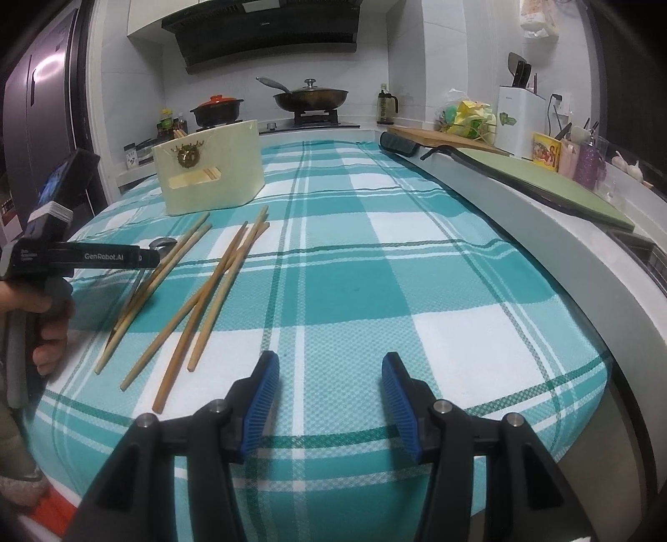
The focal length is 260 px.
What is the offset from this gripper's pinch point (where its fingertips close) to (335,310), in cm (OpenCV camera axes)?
(0.3, -2.1, 4.6)

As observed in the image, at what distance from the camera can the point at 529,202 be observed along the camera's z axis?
190 mm

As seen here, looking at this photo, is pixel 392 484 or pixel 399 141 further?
pixel 399 141

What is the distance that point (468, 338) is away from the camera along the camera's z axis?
14.6 cm

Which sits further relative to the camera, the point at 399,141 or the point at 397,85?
the point at 397,85

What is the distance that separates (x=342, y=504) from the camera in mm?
80

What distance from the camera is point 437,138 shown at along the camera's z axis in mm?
411

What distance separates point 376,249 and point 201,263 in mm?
173

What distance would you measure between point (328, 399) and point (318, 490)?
0.159ft

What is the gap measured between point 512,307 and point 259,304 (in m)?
0.196

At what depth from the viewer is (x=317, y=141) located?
746 millimetres

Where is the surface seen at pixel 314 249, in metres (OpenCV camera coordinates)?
(-0.014, -0.037, 0.241)

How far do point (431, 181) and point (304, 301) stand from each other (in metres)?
0.364

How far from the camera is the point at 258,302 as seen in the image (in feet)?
0.607

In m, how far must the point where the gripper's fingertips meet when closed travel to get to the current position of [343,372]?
0.014

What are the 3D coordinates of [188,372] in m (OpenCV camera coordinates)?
(-0.086, 0.052, 0.134)

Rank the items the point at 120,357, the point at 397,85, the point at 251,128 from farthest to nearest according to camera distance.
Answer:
1. the point at 397,85
2. the point at 251,128
3. the point at 120,357

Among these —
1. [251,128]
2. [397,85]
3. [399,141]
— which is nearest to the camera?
[251,128]

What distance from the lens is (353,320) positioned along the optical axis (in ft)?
0.547

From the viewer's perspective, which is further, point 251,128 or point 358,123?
point 358,123

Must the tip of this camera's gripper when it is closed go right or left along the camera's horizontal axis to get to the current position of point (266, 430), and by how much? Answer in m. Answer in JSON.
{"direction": "left", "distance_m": 0.032}

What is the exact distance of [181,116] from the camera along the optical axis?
98.1 cm

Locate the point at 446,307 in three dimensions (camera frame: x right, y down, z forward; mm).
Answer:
(84, 14, 169)

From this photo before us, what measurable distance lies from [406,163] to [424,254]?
0.435 meters

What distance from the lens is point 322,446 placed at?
0.103 metres

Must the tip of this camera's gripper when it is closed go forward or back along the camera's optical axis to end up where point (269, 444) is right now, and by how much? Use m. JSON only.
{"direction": "back", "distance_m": 0.027}

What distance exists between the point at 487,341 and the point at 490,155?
37.7 cm
